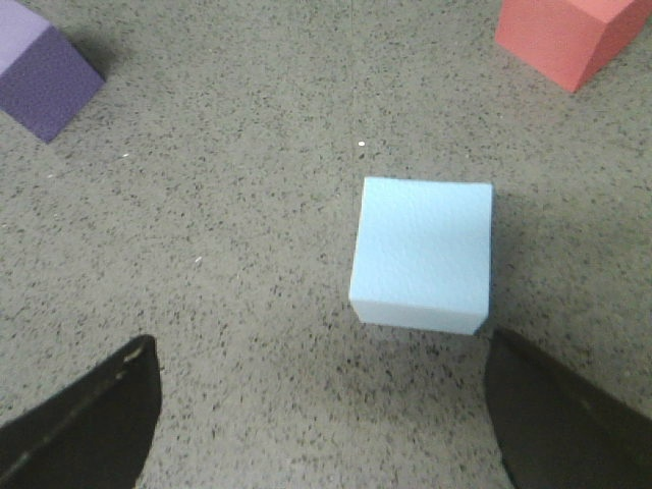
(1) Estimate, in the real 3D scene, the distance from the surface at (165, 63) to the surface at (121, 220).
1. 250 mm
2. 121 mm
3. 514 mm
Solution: 2
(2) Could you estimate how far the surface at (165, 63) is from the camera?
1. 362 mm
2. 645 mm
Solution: 1
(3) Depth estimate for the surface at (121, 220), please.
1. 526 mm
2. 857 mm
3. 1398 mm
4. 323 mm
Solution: 4
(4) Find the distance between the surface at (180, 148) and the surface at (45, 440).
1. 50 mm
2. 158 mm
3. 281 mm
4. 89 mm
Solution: 3
